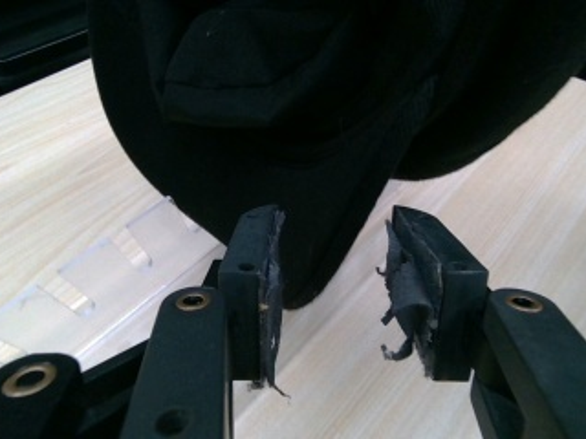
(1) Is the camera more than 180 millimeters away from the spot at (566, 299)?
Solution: Yes
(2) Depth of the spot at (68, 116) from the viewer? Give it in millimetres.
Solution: 383 millimeters
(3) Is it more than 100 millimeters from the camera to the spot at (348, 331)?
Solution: Yes
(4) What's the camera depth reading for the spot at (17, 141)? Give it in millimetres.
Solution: 361 millimeters
